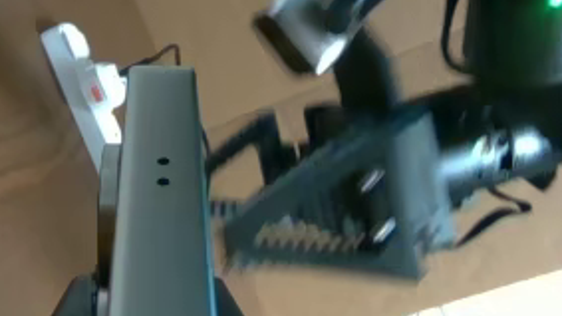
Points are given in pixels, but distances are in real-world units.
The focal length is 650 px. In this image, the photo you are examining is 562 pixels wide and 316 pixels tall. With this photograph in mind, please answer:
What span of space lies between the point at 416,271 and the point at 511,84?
10.9 cm

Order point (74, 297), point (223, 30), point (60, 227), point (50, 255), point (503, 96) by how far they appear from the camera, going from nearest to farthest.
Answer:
point (74, 297)
point (503, 96)
point (50, 255)
point (60, 227)
point (223, 30)

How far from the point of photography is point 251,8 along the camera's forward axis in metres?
1.070

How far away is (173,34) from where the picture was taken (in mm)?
1090

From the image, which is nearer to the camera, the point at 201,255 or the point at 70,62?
the point at 201,255

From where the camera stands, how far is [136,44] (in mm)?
1017

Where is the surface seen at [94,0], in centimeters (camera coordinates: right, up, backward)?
(-27.1, 22.7, -89.4)

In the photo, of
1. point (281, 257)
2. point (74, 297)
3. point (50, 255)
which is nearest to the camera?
point (74, 297)

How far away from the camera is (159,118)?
107 mm

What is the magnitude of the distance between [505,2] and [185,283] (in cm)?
26.4

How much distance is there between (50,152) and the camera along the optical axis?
24.03 inches

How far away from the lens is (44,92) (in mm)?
644

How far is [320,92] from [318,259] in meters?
0.827

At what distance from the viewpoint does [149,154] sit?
99 millimetres

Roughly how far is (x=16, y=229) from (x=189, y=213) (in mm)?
471

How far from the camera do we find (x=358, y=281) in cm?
114.3

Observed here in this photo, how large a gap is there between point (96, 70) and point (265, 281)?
607 millimetres

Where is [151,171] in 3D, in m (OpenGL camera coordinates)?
(-0.019, -0.002, -0.095)

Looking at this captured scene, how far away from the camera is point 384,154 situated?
25.8 centimetres

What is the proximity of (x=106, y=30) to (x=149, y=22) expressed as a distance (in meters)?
0.196

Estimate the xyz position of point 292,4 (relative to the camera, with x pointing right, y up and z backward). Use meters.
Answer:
(0.005, 0.071, -0.302)

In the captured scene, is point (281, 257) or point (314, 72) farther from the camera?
point (314, 72)

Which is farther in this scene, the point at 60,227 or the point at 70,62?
the point at 70,62
